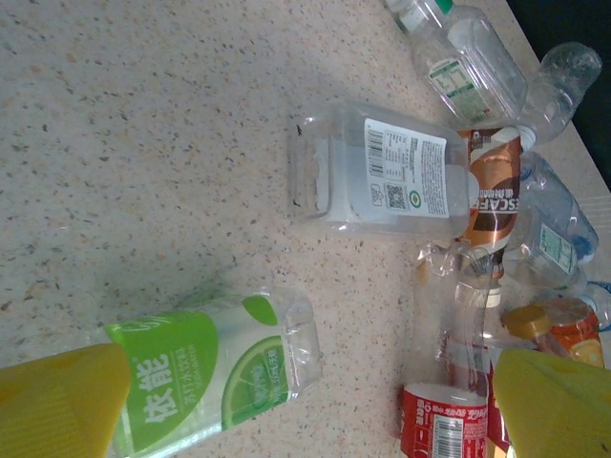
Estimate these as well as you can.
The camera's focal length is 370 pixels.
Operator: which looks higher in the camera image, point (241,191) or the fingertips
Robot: Point (241,191).
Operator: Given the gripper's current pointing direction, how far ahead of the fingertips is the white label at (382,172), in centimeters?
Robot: Roughly 16.2 cm.
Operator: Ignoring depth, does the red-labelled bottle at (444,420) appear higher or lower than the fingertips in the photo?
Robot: Lower.
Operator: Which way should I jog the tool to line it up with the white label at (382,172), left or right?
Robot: Right.
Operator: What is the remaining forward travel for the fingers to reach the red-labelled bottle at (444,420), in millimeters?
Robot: Roughly 102 mm.
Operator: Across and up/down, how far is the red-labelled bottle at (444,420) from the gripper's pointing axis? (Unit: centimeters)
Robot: 9.4 cm to the right, 16.3 cm down.
